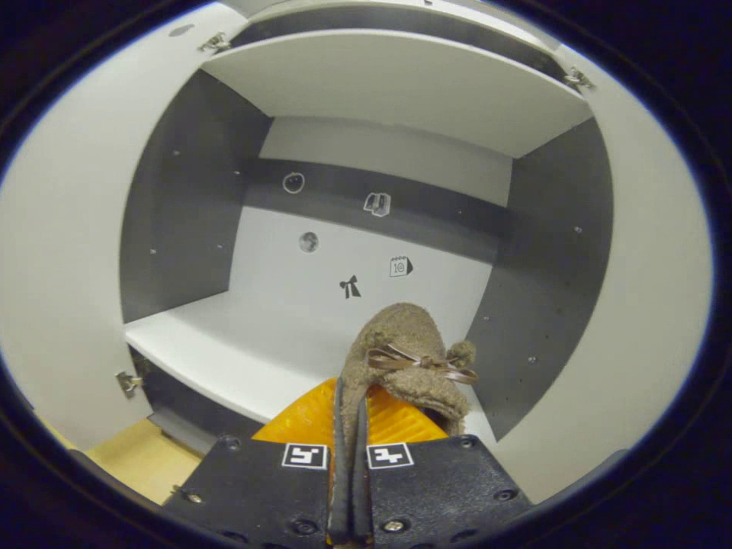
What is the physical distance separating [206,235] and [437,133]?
0.46 meters

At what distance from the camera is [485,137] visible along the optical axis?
31.6 centimetres

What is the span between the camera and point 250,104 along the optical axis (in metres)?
0.30

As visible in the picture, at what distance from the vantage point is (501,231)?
1.243ft

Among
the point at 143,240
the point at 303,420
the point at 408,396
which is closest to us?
the point at 303,420

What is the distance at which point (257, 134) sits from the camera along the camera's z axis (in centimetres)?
37.0

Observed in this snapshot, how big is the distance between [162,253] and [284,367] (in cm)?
25.3

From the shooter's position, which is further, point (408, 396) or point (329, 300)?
point (329, 300)

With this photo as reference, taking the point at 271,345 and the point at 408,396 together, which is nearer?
the point at 408,396

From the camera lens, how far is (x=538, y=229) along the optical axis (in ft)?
0.88

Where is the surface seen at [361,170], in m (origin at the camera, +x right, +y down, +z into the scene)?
(-0.004, -0.208, 0.397)

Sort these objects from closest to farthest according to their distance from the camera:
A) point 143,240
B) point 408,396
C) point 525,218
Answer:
point 408,396
point 143,240
point 525,218

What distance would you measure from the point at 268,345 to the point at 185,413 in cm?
22.9

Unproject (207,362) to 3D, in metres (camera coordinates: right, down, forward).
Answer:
(-0.183, 0.116, 0.224)

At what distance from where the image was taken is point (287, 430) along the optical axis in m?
0.08

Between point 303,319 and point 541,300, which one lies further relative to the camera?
point 303,319

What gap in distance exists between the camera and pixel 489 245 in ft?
1.27

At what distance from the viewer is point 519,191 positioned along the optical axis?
0.33m

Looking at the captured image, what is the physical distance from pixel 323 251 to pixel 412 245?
0.16 m

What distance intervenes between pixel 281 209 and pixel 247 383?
1.135 feet

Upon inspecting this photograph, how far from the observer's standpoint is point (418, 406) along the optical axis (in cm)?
10.8

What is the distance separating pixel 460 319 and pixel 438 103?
1.328 ft

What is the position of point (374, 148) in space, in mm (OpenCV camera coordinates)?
(19, -258, 388)
